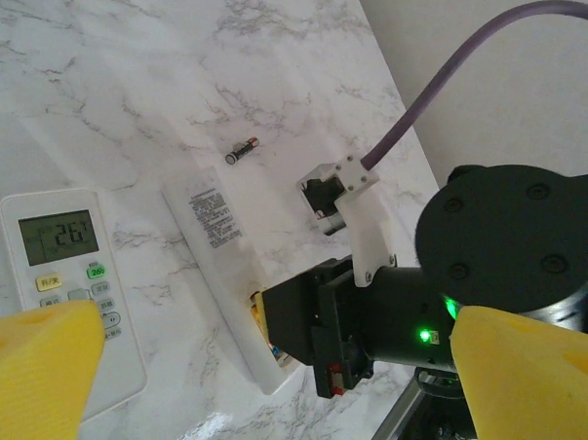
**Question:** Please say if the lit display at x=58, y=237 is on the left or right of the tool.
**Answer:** Left.

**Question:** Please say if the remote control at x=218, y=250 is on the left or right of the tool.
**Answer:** Left.

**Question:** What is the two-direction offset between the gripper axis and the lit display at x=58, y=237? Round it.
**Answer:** Left 13 centimetres and down 5 centimetres.

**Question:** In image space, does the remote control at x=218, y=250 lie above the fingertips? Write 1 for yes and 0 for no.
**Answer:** 1.

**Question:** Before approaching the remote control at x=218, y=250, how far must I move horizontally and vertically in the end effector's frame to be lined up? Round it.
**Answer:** Left 5 centimetres and down 10 centimetres.

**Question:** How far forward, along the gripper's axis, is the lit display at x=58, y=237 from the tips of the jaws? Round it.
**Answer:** 11 centimetres.

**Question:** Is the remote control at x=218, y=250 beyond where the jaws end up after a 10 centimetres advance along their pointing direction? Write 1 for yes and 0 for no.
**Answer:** 1

